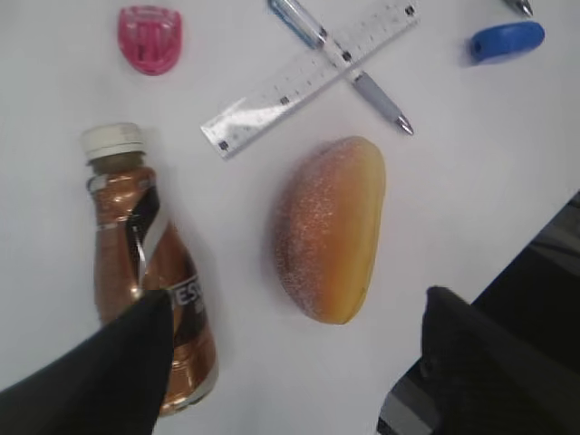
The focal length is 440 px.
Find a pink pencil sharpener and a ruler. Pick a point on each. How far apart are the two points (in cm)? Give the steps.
Pink pencil sharpener: pixel (149, 29), depth ≈ 27.2 cm
Ruler: pixel (309, 74), depth ≈ 29.4 cm
Offset in the image plane ≈ 10.0 cm
Depth offset = 29.4 - 27.2 = 2.2 cm
Distance = √(offset in the image plane² + depth offset²) = √(10.0² + 2.2²) = 10.2 cm
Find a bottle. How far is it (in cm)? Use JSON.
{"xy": [141, 256], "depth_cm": 24.1}
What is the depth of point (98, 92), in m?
0.28
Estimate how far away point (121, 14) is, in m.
0.27
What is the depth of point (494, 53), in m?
0.29
